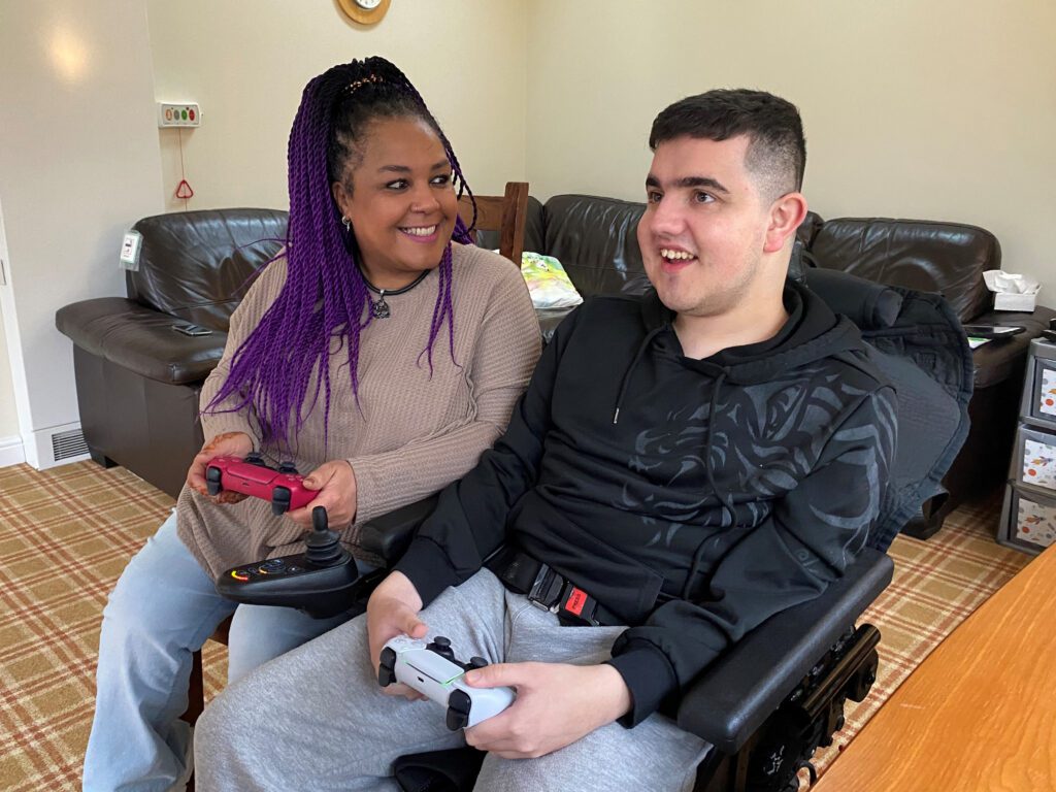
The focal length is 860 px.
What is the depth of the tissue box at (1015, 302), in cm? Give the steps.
Edges: (993, 302), (1036, 303)
Actual size ≈ 15.0 cm
Size in the image = √((1036 - 993)² + (303 - 302)²) = 43 px
Distance = focal length · actual size / size in the image = 860 · 15.0 / 43 = 300.0 cm
